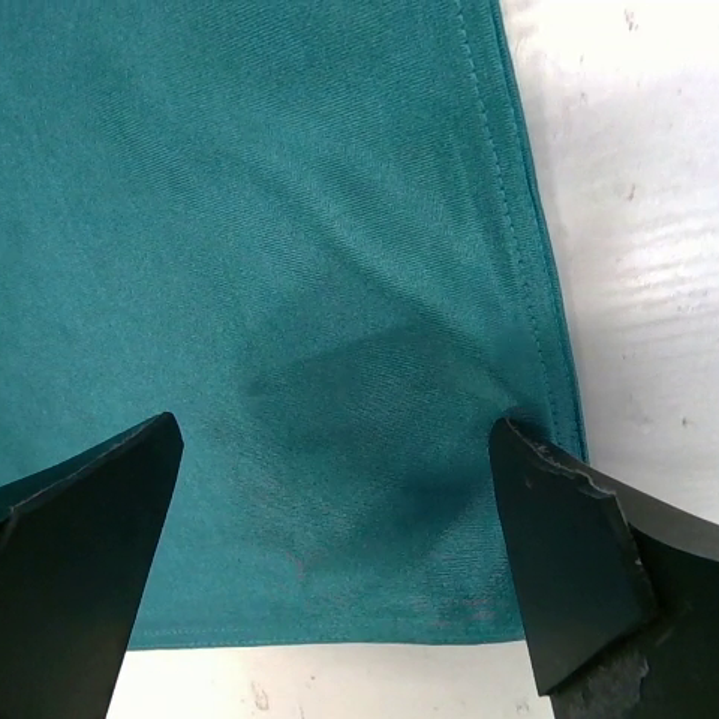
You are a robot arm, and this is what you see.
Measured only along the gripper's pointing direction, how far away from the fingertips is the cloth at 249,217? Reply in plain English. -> Measured along the approach axis, the fingertips are short of the cloth at 249,217 by 3.7 centimetres.
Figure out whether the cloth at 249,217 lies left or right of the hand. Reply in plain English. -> To reach the cloth at 249,217, the hand has to go left.
